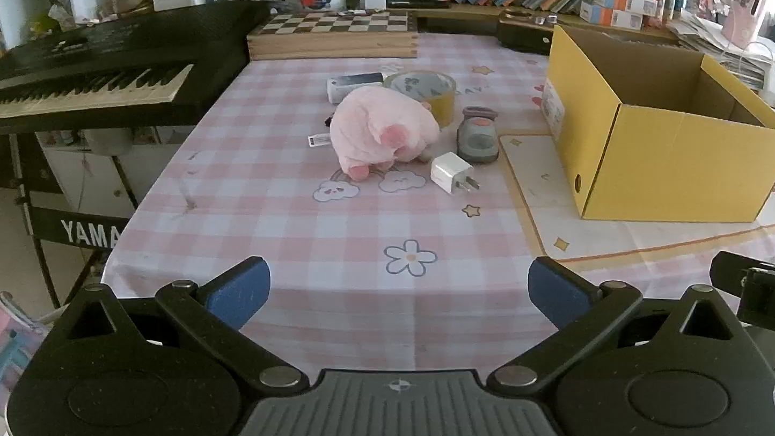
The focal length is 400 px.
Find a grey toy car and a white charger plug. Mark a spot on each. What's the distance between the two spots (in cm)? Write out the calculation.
Grey toy car: at (478, 136), depth ≈ 39.0 cm
White charger plug: at (454, 173), depth ≈ 35.5 cm
Difference across the image ≈ 4.6 cm
Depth difference = 39.0 − 35.5 = 3.5 cm
Total distance = √(difference across the image² + depth difference²) = √(4.6² + 3.5²) = 5.8 cm
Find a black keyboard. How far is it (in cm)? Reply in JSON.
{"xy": [90, 77], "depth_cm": 59.9}
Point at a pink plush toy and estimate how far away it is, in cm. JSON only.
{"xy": [383, 133], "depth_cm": 33.7}
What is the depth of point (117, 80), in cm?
57.5
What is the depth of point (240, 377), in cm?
6.0
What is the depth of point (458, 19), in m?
0.78
